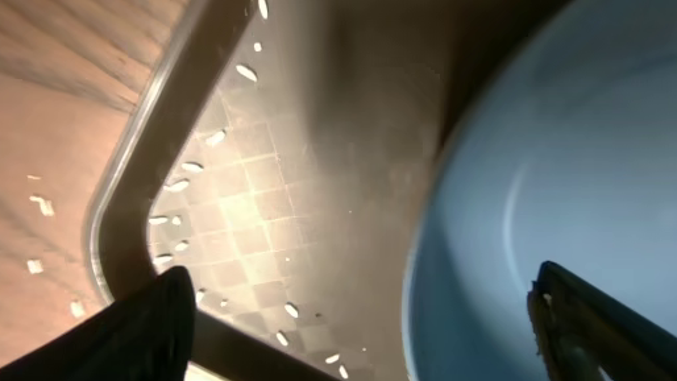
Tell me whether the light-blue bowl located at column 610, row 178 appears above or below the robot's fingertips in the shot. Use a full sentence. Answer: The light-blue bowl located at column 610, row 178 appears above the robot's fingertips in the shot.
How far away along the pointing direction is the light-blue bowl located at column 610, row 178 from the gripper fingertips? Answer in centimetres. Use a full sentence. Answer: The forward offset of the light-blue bowl from the gripper's fingertips along the approach axis is 5.7 centimeters.
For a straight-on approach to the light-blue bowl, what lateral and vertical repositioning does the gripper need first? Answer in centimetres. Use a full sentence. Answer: Relative to where the gripper currently aims, the light-blue bowl lies 8.7 centimeters to the right and 0.1 centimeters up.
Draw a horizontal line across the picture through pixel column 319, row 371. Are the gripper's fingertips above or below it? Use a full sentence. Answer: The gripper's fingertips appear above pixel column 319, row 371 in the picture.
